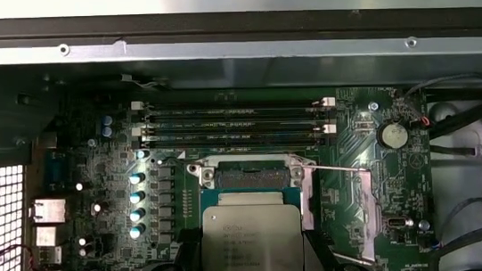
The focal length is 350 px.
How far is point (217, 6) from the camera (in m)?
0.311
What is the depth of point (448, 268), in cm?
28.4
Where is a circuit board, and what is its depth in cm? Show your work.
Position in the image: (151, 135)
Edge pixels: (59, 184), (430, 184)
Apparent span = 430 - 59 = 371 px
Real span ≈ 29.6 cm
Distance from the camera = focal length × real span / apparent span = 350 × 29.6 / 371 = 27.9 cm
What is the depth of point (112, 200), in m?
0.282
